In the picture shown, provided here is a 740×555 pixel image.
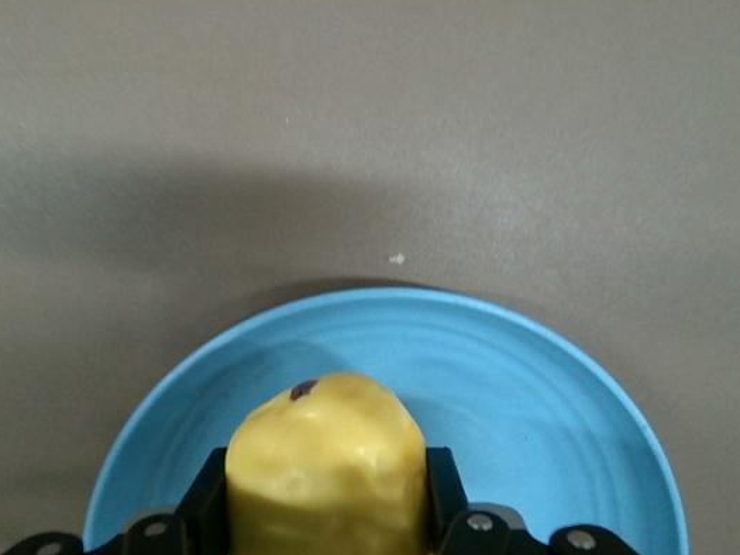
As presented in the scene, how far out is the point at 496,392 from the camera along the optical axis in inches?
7.15

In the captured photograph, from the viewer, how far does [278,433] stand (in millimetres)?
131

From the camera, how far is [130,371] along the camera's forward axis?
0.188 meters

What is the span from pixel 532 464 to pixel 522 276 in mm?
64

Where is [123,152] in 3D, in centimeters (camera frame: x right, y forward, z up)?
(-8.2, 18.0, 4.1)

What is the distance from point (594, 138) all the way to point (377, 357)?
4.02 inches

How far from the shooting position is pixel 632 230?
0.604 ft

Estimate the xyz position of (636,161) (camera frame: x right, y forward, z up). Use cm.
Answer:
(8.9, 18.1, 3.9)

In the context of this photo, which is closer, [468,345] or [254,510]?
[254,510]

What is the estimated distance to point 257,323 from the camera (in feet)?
0.547

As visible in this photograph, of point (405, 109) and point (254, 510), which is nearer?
point (254, 510)

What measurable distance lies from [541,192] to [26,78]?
0.572 feet

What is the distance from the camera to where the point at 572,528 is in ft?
0.361

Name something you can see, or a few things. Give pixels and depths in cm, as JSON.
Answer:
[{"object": "blue plate", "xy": [550, 414], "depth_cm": 18.1}, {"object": "potato", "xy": [322, 500], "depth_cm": 12.5}]

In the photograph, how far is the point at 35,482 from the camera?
193 millimetres

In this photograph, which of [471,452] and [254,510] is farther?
[471,452]

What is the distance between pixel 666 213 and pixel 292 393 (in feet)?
0.452

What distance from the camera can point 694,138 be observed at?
181 mm
